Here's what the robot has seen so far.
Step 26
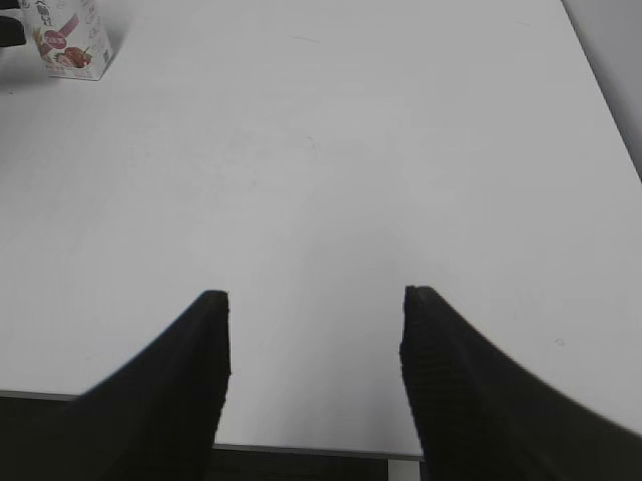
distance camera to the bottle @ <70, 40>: 444mm
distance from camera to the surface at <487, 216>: 422mm
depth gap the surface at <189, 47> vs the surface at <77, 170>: 105mm
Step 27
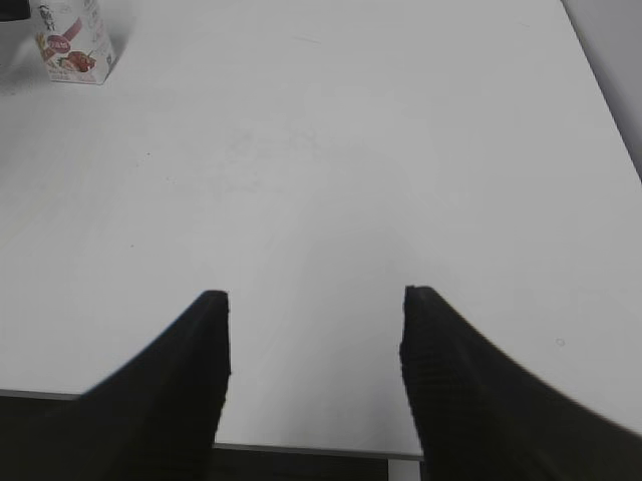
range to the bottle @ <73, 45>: 448mm
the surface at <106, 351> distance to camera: 338mm
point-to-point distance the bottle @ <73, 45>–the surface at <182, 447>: 461mm
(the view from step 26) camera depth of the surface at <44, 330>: 344mm
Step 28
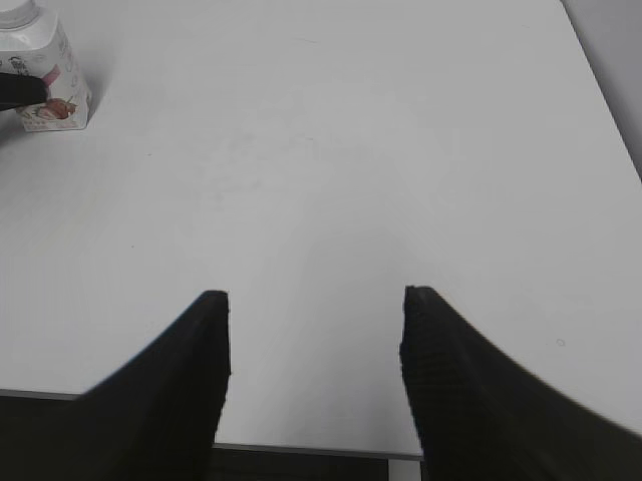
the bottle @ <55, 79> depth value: 401mm
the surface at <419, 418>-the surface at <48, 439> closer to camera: the surface at <48, 439>
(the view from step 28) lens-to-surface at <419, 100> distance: 505mm
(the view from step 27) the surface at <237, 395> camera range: 325mm
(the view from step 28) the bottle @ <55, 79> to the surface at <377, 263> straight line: 298mm
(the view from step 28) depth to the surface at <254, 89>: 500mm
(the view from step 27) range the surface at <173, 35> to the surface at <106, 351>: 359mm
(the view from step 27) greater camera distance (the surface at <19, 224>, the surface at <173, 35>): the surface at <173, 35>
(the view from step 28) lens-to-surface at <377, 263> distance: 391mm
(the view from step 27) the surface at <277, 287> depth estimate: 373mm
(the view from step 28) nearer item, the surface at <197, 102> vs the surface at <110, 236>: the surface at <110, 236>
